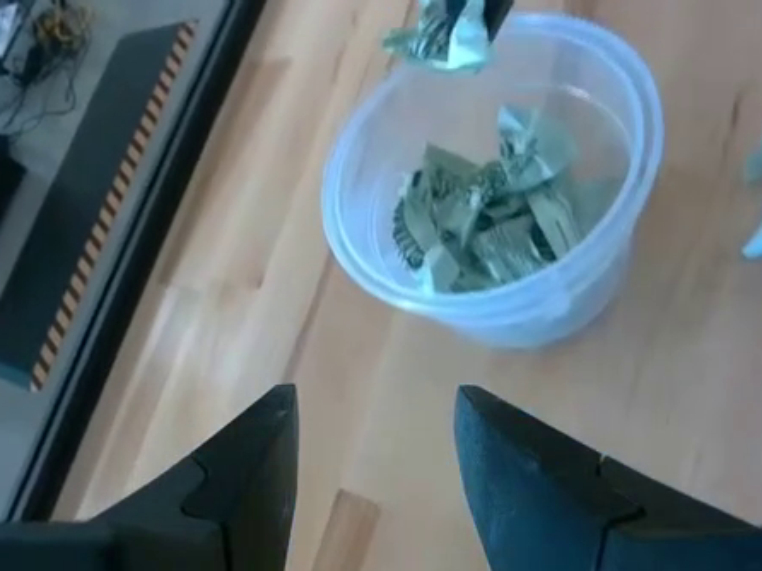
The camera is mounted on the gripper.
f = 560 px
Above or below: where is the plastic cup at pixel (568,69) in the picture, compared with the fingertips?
above
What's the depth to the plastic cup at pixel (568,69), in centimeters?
17.7
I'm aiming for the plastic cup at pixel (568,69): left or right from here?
right
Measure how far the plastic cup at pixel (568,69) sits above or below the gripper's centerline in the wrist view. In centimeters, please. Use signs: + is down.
-6.9
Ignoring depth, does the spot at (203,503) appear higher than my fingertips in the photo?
no
